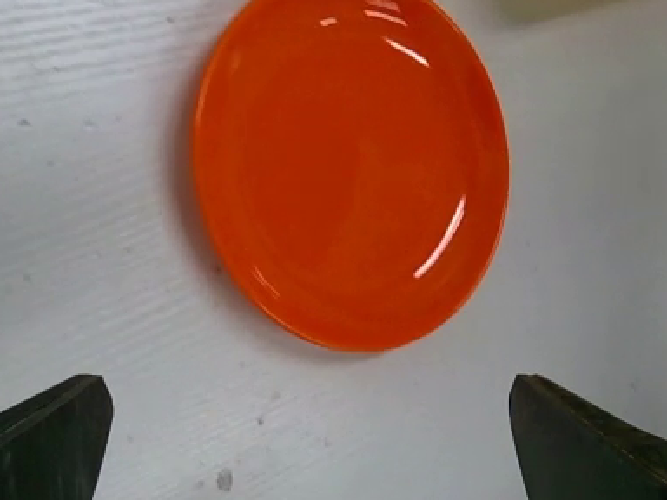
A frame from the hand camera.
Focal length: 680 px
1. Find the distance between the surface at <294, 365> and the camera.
about 27.2 centimetres
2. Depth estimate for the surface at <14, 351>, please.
about 21.8 centimetres
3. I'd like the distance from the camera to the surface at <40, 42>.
about 22.6 centimetres
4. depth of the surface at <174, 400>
about 24.6 centimetres
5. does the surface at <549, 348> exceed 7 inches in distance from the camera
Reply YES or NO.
YES
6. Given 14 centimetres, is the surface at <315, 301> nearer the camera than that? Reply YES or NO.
NO
